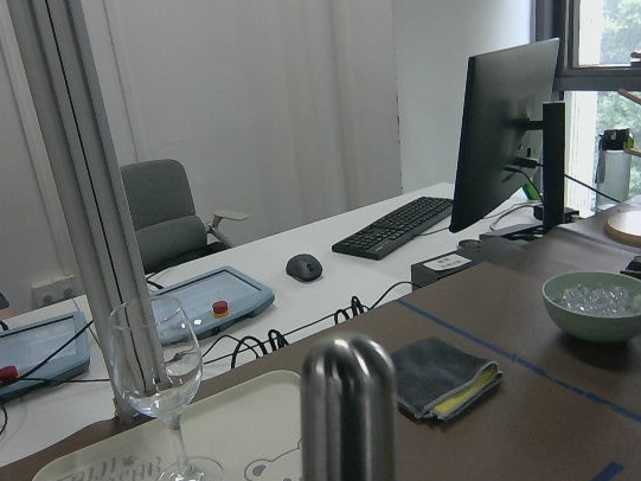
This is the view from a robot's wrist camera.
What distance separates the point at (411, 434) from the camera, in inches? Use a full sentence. The camera sees the point at (411, 434) at a depth of 22.9 in.
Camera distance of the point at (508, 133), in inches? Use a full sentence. In camera coordinates, the point at (508, 133) has a depth of 43.1 in.
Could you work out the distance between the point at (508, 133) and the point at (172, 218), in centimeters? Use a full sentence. The 3D distance between the point at (508, 133) and the point at (172, 218) comes to 152.3 cm.
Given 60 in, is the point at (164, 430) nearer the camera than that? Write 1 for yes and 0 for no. 1
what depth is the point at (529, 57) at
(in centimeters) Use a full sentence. The point at (529, 57) is at a depth of 112.2 cm.
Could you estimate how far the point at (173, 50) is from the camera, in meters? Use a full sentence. The point at (173, 50) is at a depth of 2.506 m.
